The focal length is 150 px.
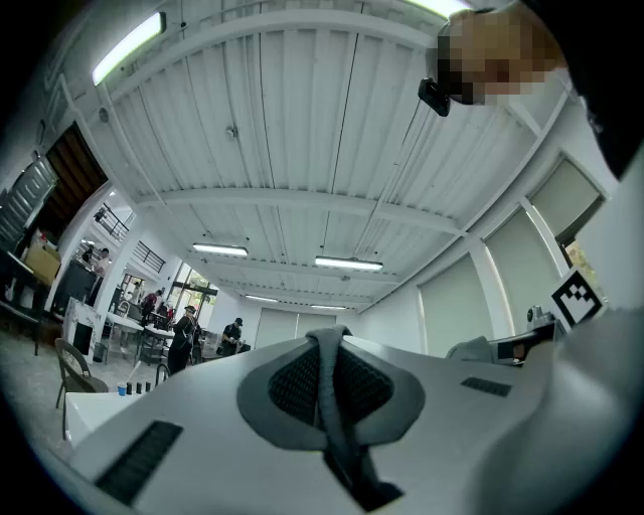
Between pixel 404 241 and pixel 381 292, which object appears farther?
pixel 381 292

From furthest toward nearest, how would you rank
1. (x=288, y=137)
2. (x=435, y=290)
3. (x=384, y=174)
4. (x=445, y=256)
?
(x=435, y=290) > (x=445, y=256) > (x=384, y=174) > (x=288, y=137)

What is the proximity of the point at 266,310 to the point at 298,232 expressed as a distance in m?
4.129

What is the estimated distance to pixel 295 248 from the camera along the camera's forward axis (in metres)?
2.901

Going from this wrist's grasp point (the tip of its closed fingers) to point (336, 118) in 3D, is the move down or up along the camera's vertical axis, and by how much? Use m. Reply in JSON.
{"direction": "up", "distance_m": 1.326}

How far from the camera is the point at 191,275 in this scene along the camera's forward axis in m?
5.699

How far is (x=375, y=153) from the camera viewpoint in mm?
1326

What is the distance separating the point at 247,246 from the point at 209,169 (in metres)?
1.713

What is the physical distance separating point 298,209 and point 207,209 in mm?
1572

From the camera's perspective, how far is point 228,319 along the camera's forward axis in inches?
198.76

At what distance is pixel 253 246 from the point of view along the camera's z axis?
293.9cm

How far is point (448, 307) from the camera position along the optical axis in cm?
228.5

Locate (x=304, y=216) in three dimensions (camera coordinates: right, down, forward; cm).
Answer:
(-29.7, -62.6, 217.9)

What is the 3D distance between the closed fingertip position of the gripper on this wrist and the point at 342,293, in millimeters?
4877

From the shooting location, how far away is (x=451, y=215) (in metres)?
1.838

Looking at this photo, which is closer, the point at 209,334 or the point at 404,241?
the point at 404,241

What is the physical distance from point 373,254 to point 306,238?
1.332 m

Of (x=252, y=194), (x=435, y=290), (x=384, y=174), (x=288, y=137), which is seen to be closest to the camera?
(x=288, y=137)

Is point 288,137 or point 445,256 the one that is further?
point 445,256

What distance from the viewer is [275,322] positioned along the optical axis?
523.0 centimetres

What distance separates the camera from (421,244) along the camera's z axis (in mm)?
2476

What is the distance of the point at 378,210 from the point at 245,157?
1696 mm

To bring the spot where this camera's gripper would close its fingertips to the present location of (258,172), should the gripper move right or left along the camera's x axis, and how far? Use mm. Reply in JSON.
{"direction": "left", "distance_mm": 802}

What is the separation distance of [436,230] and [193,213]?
416.8 cm

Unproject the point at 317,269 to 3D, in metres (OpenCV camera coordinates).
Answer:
(-0.161, 0.227, 3.441)

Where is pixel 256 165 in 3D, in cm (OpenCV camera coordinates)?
(-79.1, -108.6, 150.7)

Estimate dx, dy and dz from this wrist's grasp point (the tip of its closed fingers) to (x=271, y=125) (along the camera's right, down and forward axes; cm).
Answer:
(-52.1, -134.4, 102.5)
